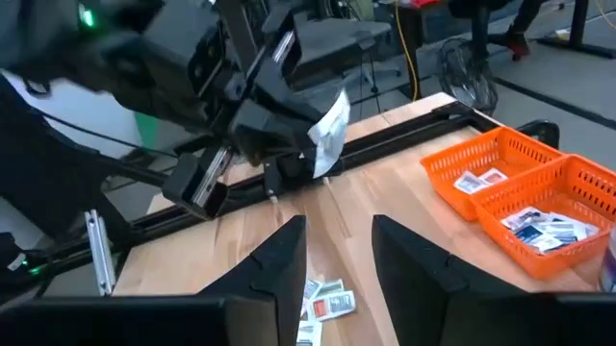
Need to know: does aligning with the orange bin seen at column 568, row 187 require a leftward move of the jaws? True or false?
False

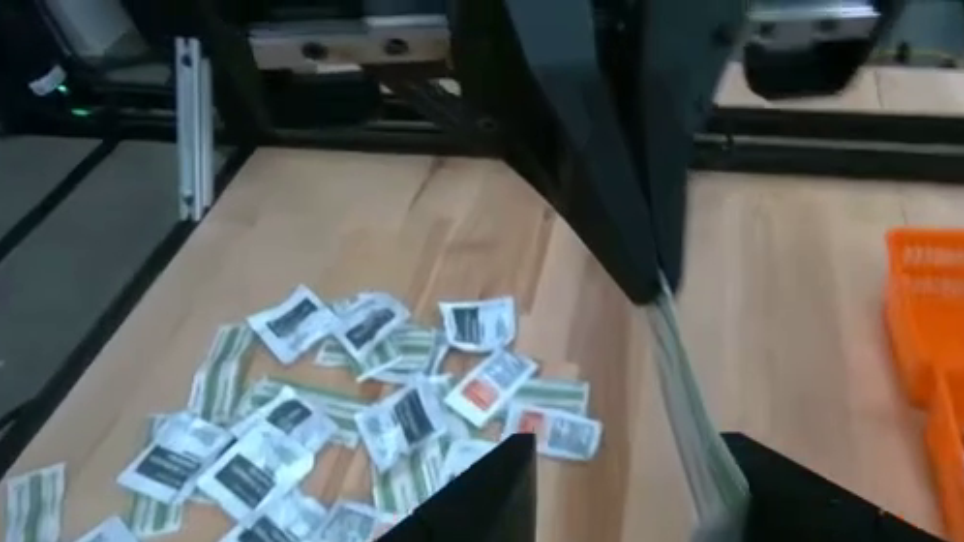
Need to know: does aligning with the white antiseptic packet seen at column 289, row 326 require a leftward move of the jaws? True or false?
True

